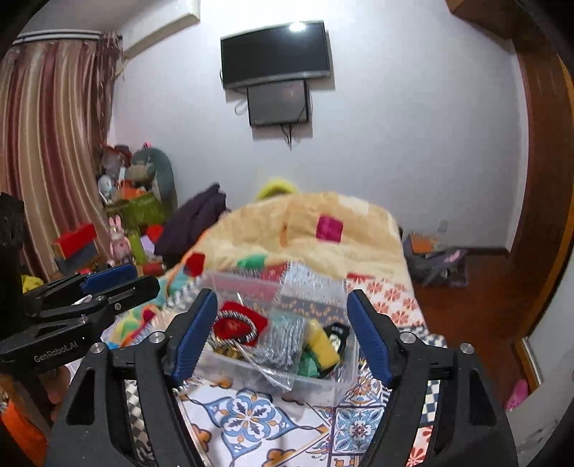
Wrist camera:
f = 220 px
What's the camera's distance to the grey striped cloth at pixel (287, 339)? 0.224 meters
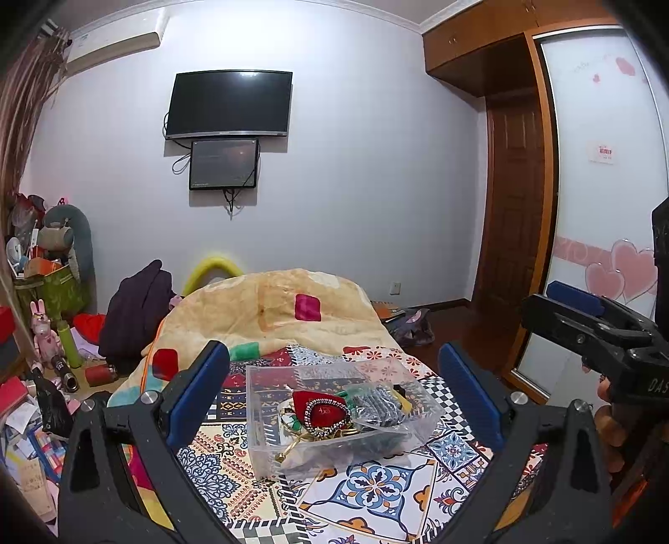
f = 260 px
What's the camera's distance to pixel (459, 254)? 2.094 meters
